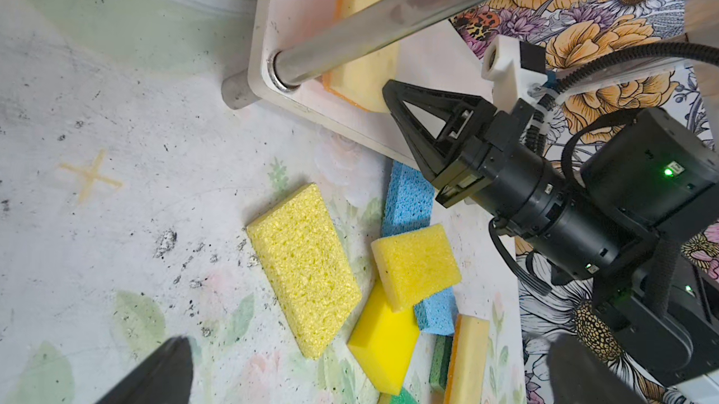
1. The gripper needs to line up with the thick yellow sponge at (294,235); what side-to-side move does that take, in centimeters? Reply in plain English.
The off-center distance of the thick yellow sponge at (294,235) from the gripper centerline is 6.8 cm left.
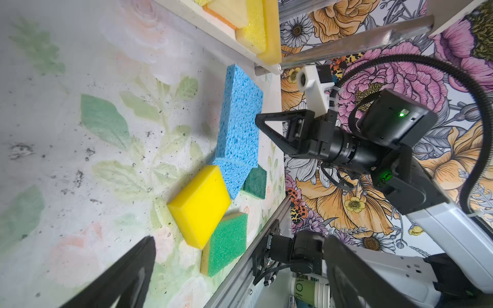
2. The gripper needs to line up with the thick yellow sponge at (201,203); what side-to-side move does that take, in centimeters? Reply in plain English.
The off-center distance of the thick yellow sponge at (201,203) from the gripper centerline is 5.2 cm left.
